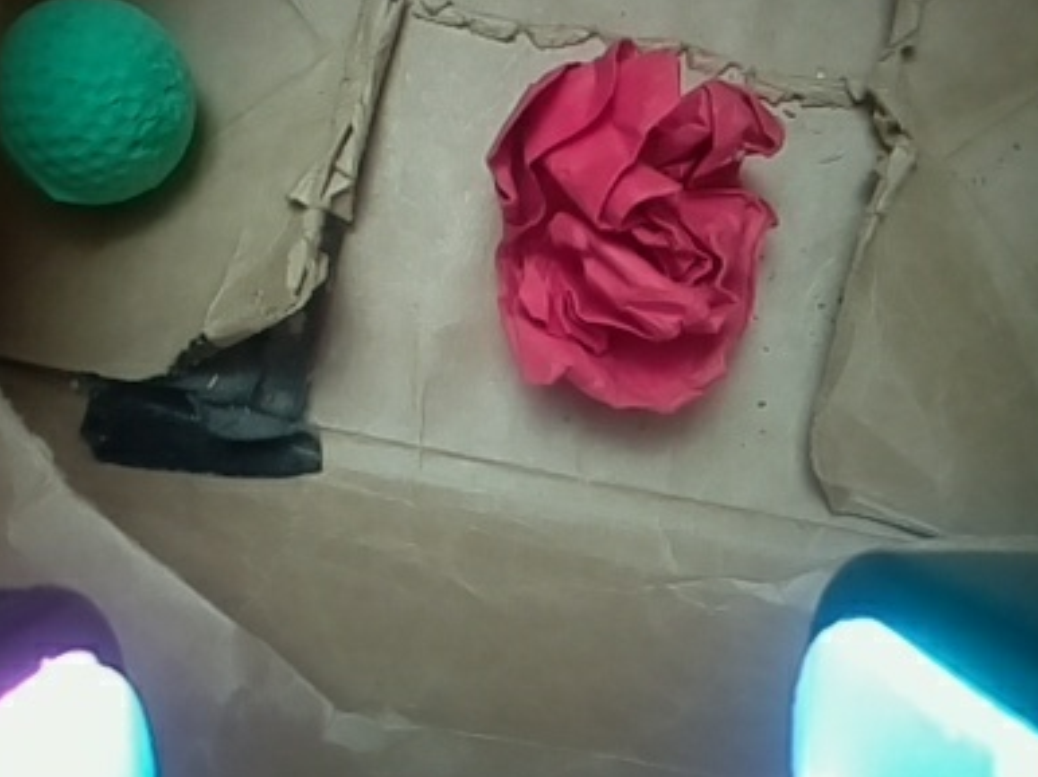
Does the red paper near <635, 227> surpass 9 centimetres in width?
no

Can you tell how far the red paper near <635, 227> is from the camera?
14.2 centimetres

